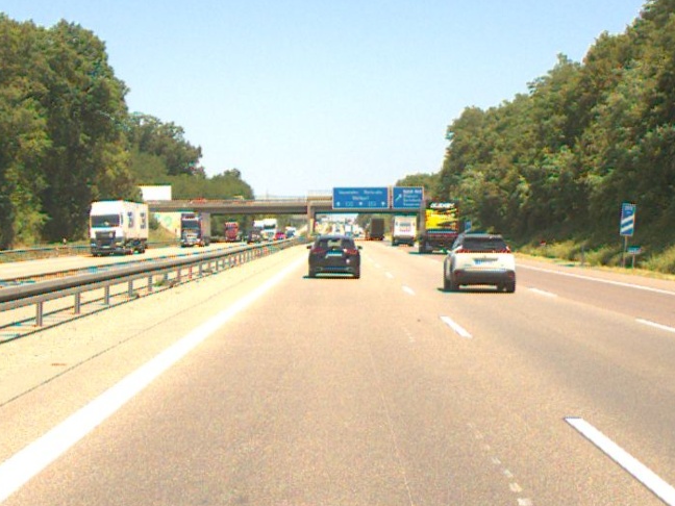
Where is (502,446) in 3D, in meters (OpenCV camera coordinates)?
(1.22, 1.35, 12.38)

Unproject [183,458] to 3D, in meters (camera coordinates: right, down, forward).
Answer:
(-1.05, 1.33, 11.52)

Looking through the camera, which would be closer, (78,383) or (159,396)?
(159,396)

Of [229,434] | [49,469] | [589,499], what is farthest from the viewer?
[229,434]

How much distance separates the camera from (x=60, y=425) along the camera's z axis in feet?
43.6

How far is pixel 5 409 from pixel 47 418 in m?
0.75

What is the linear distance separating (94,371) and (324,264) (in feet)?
122

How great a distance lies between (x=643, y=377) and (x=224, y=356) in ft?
16.9

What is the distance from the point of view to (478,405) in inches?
597

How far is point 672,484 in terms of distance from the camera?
34.5 ft

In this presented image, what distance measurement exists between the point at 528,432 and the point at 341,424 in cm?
154

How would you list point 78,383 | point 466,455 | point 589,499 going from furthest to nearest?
point 78,383
point 466,455
point 589,499

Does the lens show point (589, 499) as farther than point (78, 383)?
No

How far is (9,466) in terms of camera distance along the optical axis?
36.3ft

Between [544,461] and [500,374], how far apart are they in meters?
7.31

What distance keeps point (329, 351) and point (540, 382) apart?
4.71 meters

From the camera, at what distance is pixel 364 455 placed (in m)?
11.8

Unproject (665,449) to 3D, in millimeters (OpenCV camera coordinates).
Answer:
(2382, 1363, 12218)

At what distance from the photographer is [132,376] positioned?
17.7 m

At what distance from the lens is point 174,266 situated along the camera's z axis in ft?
148

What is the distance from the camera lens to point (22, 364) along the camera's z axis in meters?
19.3

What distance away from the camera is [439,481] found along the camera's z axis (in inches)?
416

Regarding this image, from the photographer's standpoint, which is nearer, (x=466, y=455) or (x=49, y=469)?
(x=49, y=469)
